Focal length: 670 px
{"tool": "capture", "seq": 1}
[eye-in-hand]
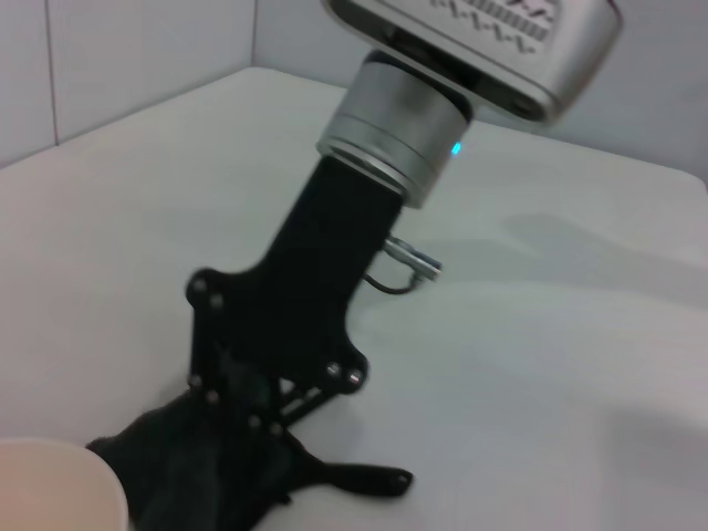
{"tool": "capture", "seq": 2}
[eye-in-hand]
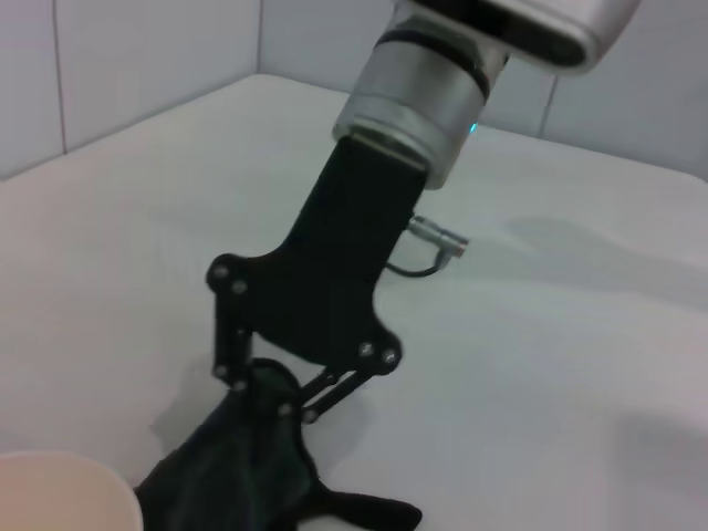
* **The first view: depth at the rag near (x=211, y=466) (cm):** 29.0
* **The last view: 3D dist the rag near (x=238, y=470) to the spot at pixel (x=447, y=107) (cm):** 17.2
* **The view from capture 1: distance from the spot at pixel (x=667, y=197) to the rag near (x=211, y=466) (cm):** 62.5
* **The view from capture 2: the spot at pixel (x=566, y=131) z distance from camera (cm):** 84.2
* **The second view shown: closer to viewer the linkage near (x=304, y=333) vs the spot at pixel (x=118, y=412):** linkage near (x=304, y=333)
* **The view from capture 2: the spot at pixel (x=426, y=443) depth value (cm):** 37.0
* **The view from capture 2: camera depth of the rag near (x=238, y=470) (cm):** 28.7
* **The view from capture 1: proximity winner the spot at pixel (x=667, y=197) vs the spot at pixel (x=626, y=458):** spot at pixel (x=626, y=458)
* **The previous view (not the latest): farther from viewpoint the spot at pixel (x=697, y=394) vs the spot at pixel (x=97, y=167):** spot at pixel (x=97, y=167)
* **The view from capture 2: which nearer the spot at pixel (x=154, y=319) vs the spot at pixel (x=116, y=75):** spot at pixel (x=154, y=319)
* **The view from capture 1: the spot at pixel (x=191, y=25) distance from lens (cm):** 76.4
